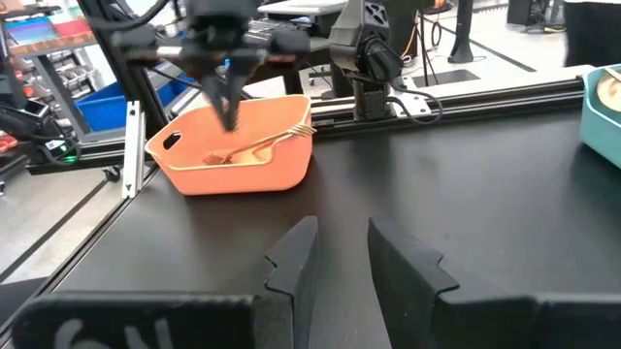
3D distance between pixel [588, 96] and pixel [286, 187]:
36 centimetres.
gold fork (x, y):
[258, 145]
